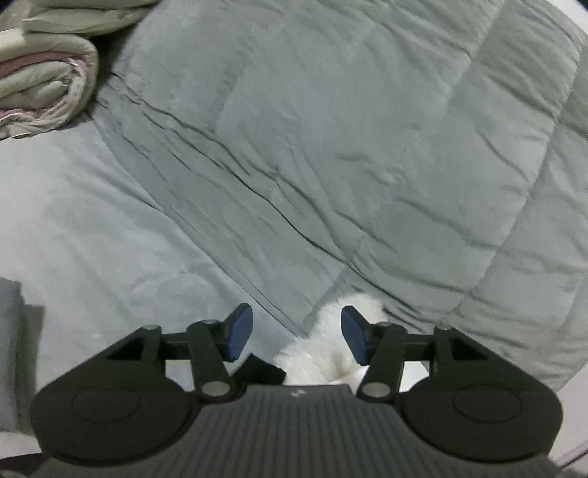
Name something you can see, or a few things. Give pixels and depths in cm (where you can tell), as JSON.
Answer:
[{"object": "quilted grey cover", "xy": [367, 146], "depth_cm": 30.0}, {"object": "black sleeve", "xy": [263, 371]}]

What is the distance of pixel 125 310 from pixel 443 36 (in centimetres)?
49.7

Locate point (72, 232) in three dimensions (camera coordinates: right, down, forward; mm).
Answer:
(-297, -15, 272)

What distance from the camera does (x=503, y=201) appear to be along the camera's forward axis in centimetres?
23.7

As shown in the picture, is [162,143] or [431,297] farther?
[162,143]

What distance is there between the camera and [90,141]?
0.445 meters

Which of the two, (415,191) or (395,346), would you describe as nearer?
(395,346)

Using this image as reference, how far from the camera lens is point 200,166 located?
40.4cm

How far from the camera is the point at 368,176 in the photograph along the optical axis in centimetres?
30.4

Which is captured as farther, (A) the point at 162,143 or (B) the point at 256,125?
(A) the point at 162,143

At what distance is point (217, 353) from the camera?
0.078 metres

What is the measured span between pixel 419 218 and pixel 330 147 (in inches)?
5.31

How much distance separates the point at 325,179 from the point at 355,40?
0.201 meters

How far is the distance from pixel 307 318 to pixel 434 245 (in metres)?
0.169

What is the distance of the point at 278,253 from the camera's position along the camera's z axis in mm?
354

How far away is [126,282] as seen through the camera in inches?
10.22

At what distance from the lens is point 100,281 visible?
0.245 metres

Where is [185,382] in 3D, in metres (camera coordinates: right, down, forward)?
(-0.102, 0.126, 0.212)
